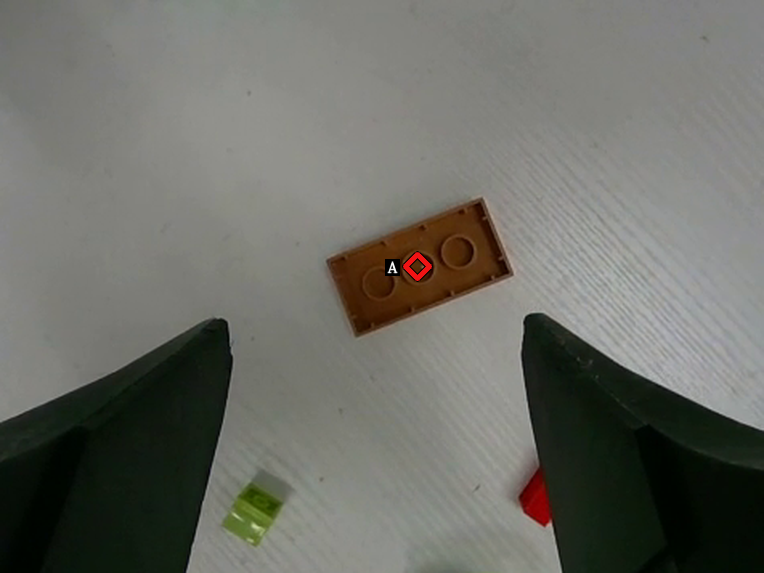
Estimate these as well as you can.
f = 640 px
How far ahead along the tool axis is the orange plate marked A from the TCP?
7.0 cm.
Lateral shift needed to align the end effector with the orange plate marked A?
Right 1.3 cm.
